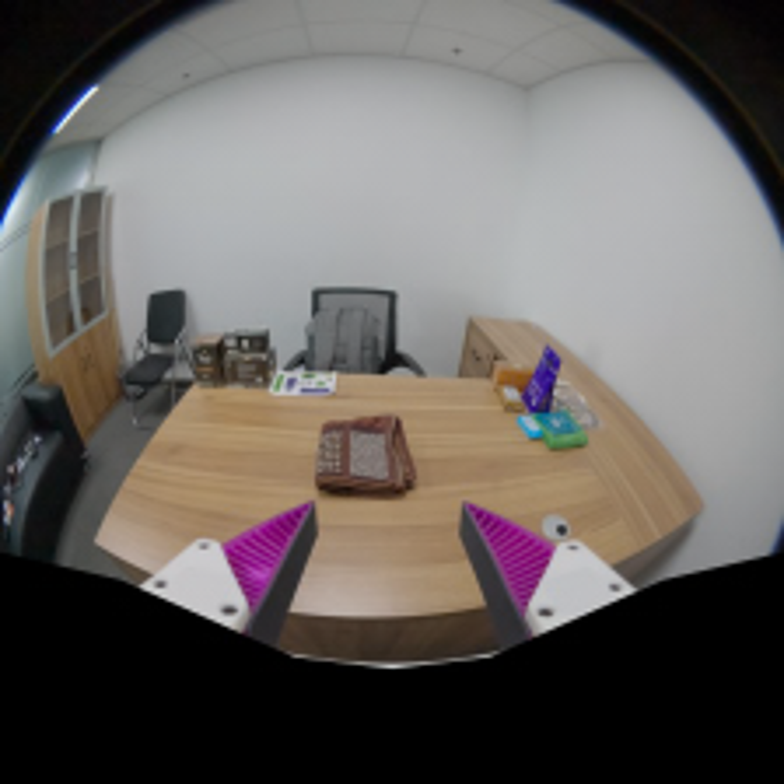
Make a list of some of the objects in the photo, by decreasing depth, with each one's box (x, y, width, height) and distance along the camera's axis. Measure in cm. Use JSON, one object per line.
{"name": "black office chair", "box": [122, 290, 70, 137], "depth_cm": 186.0}
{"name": "wooden cabinet", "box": [458, 318, 50, 60], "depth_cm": 149.7}
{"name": "black office chair", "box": [284, 287, 140, 91], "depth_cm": 144.8}
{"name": "gray backpack", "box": [304, 308, 78, 66], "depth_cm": 131.7}
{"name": "blue packet", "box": [522, 346, 38, 67], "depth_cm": 82.6}
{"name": "dark brown box", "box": [224, 350, 46, 38], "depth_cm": 81.0}
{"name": "small cardboard box", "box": [192, 364, 32, 24], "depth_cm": 80.2}
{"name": "dark brown box", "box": [231, 326, 39, 28], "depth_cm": 78.8}
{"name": "blue packet", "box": [518, 416, 24, 25], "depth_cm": 76.7}
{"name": "small cardboard box", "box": [192, 336, 32, 32], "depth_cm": 75.7}
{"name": "green packet", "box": [532, 410, 56, 38], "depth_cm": 74.4}
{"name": "brown folded cloth", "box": [315, 416, 101, 78], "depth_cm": 60.5}

